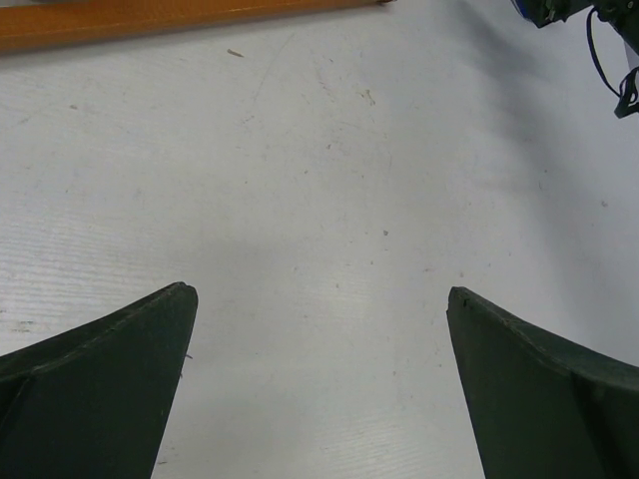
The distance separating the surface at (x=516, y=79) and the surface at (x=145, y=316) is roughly 55.6cm.
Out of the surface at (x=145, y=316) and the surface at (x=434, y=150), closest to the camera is the surface at (x=145, y=316).
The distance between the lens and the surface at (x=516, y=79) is 53.2cm.
